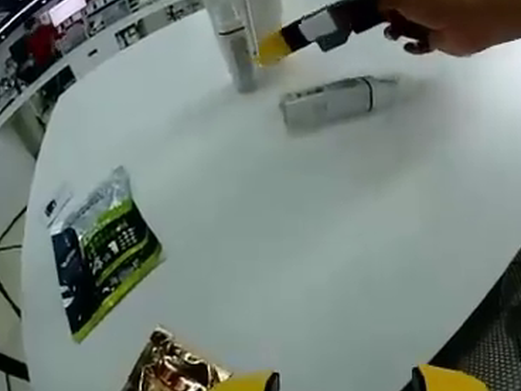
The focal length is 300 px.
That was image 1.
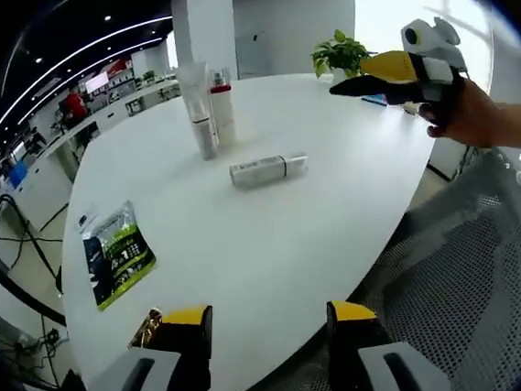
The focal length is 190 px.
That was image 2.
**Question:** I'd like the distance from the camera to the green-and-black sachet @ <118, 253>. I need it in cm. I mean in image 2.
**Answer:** 20.5 cm

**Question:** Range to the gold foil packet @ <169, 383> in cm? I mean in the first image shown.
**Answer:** 14.9 cm

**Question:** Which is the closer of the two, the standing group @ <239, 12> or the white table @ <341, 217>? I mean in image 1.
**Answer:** The white table

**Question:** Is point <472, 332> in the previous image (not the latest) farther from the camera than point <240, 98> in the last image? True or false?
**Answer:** False

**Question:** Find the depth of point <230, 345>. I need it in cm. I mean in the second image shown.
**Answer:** 13.2 cm

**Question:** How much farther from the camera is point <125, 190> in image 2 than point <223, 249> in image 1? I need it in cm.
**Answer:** 11.2 cm

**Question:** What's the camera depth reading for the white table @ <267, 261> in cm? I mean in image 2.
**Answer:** 19.6 cm

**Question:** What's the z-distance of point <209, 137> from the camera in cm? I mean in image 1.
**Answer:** 30.0 cm

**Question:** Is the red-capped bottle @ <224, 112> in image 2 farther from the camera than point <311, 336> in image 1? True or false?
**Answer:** True

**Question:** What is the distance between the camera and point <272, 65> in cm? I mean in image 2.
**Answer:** 256.2 cm

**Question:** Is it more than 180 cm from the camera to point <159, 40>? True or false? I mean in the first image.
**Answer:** False

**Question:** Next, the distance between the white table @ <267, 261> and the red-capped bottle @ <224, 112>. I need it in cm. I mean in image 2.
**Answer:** 28.2 cm

